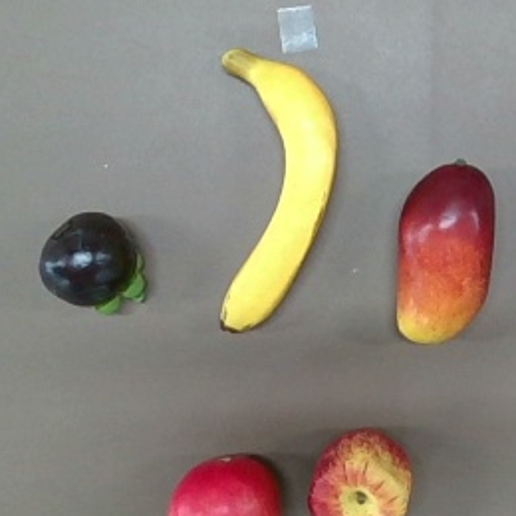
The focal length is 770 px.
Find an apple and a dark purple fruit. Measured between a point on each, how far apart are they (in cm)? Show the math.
Apple: pixel (362, 485), depth ≈ 49.8 cm
Dark purple fruit: pixel (92, 264), depth ≈ 49.0 cm
Offset in the image plane ≈ 22.4 cm
Depth offset = 49.8 - 49.0 = 0.8 cm
Total distance = sqrt(offset in the image plane^2 + depth offset^2) = sqrt(22.4^2 + 0.8^2) = 22.4 cm
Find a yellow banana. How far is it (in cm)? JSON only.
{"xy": [294, 102], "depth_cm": 50.3}
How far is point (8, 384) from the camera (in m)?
0.552
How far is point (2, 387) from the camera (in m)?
0.553
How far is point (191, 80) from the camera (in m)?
0.528
